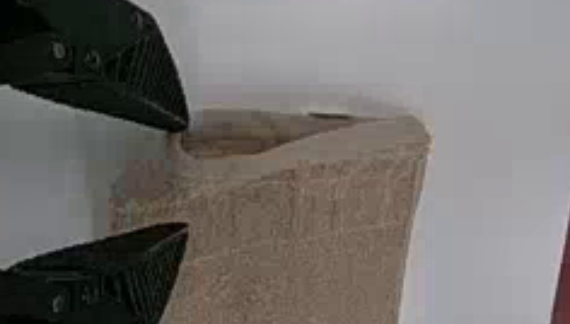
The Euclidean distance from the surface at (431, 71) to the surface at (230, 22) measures 13 centimetres.
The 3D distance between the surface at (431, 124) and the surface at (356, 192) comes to 8 centimetres.
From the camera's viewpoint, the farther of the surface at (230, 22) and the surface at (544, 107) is the surface at (544, 107).
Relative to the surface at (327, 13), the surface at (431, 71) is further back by 4 centimetres.
